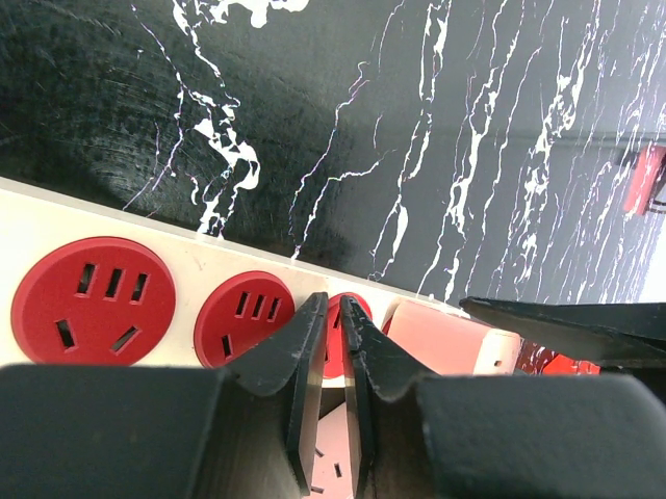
Of the two, point (470, 180) and point (336, 256), the one nearest the camera is point (336, 256).
The range from the camera to point (302, 334) is 10.3 cm.
The 3D distance between point (470, 180) and point (74, 204) comes to 22.3 cm.
Point (305, 220) and point (83, 187) differ in depth, and the closer of them is point (83, 187).
In camera coordinates, point (187, 289) has a depth of 11.4 cm.
